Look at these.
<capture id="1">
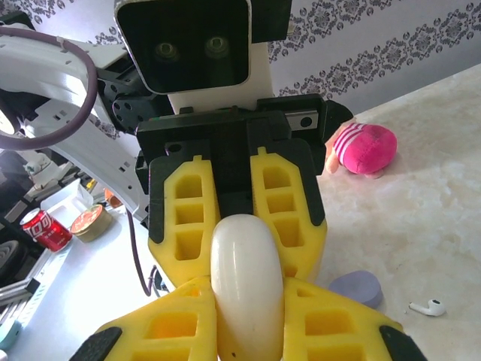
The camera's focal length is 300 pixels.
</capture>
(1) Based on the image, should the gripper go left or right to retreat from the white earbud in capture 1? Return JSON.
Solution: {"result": "left"}
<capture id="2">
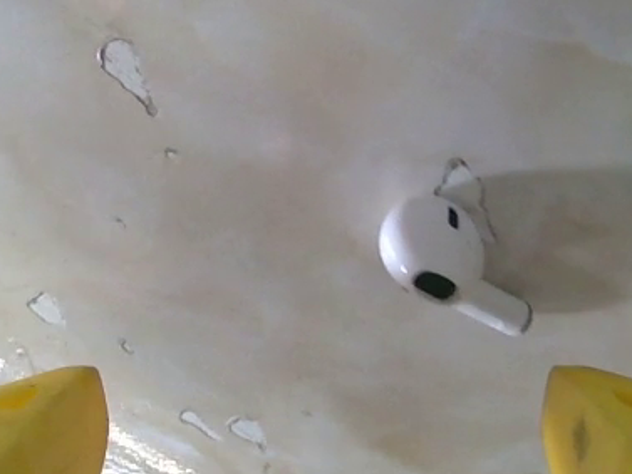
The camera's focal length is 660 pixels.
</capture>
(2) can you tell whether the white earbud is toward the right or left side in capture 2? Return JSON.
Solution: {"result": "right"}
